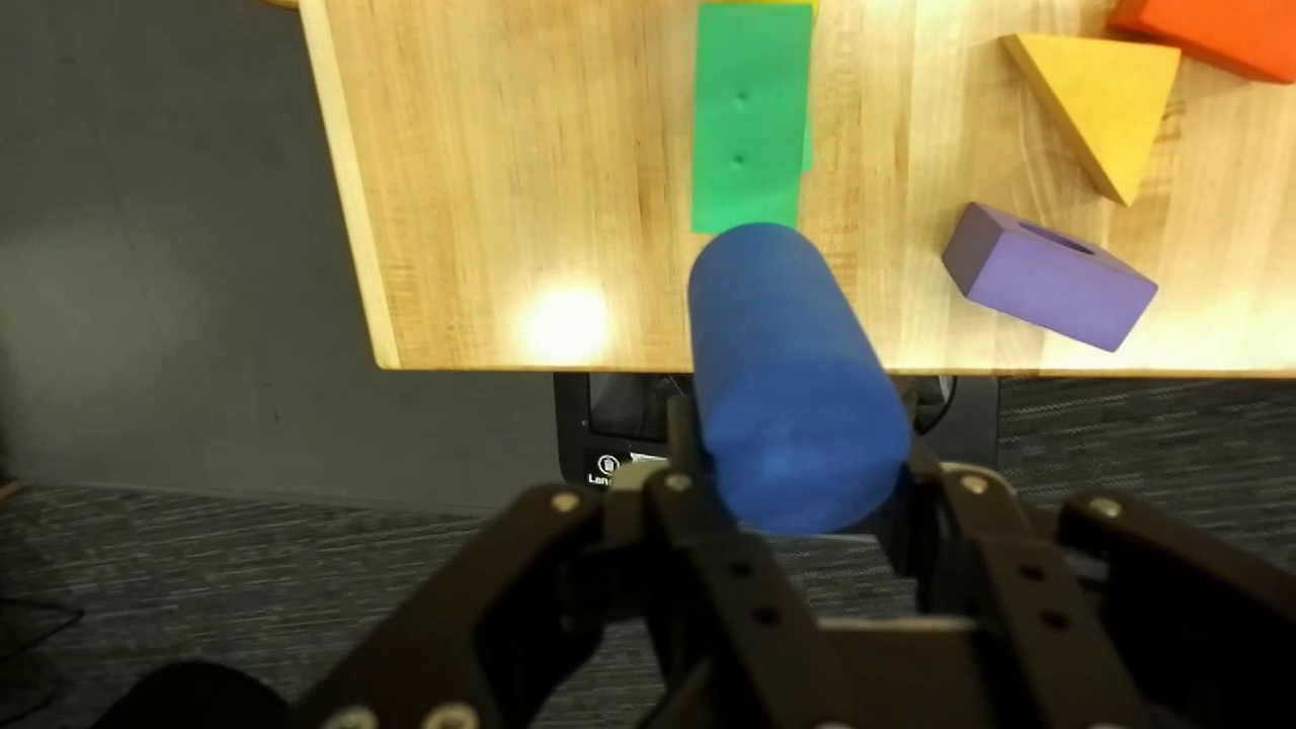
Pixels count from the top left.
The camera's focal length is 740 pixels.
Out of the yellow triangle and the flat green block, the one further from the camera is the yellow triangle.
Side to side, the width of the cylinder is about 39mm.
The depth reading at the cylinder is 138mm.
